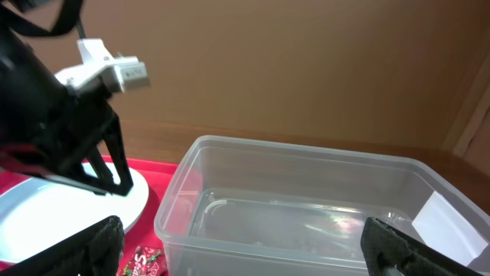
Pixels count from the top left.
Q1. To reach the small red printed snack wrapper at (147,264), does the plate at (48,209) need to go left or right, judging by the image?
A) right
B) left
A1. A)

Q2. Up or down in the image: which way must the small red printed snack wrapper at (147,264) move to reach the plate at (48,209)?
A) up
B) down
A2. A)

